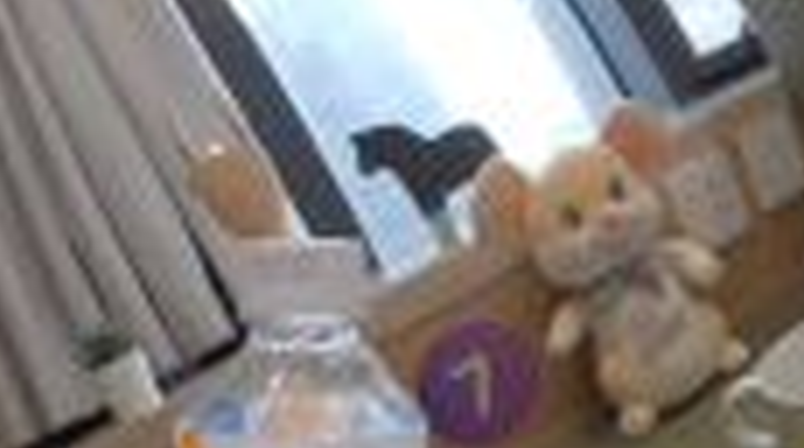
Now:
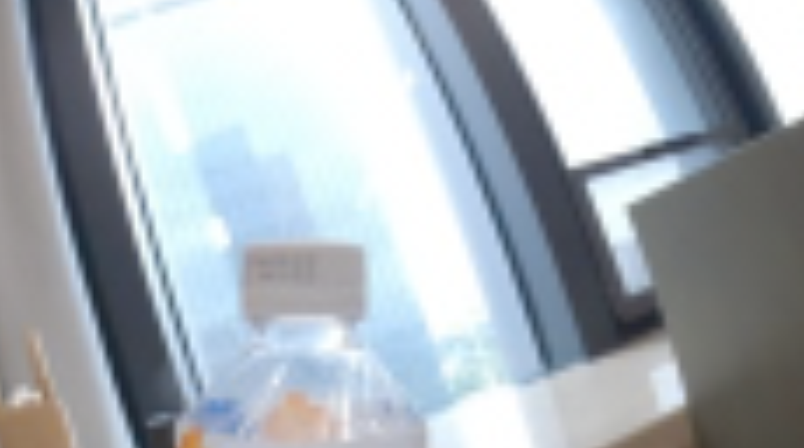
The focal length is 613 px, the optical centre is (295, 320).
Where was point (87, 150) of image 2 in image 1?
out of view
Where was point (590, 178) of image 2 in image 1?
out of view
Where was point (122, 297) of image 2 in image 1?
[256, 103]
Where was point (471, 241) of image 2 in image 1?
[554, 23]
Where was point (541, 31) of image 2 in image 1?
out of view
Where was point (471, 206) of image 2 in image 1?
out of view
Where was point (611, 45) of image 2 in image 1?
out of view
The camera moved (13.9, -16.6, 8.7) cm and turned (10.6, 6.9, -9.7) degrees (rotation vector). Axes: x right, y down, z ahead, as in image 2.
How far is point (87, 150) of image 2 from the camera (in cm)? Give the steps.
Same point in image 1: out of view, so can't triangulate
Depth: about 100.7 cm
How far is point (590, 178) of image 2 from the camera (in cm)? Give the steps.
Same point in image 1: out of view, so can't triangulate
Depth: about 107.0 cm
